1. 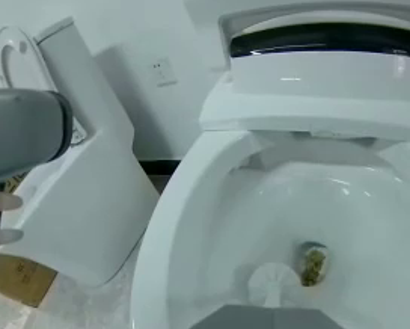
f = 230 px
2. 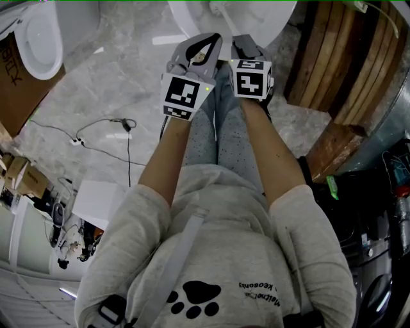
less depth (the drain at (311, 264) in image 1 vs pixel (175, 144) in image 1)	The drain at (311, 264) in image 1
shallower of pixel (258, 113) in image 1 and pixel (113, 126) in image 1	Pixel (258, 113) in image 1
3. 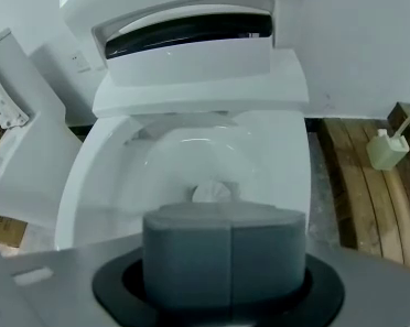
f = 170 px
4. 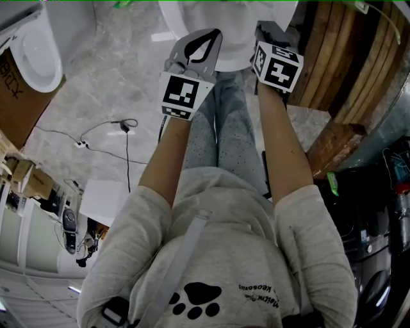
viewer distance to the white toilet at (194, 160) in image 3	41 cm
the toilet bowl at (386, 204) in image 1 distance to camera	29 cm
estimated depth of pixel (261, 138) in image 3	24 cm
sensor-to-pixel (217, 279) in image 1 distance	32 cm
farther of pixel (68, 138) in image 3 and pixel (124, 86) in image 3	Pixel (68, 138) in image 3
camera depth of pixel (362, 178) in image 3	41 cm
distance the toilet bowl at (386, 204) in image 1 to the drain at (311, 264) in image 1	20 cm
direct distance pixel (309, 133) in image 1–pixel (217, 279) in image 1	27 cm
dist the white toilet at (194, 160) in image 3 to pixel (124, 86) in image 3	22 cm
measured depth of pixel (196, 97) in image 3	25 cm
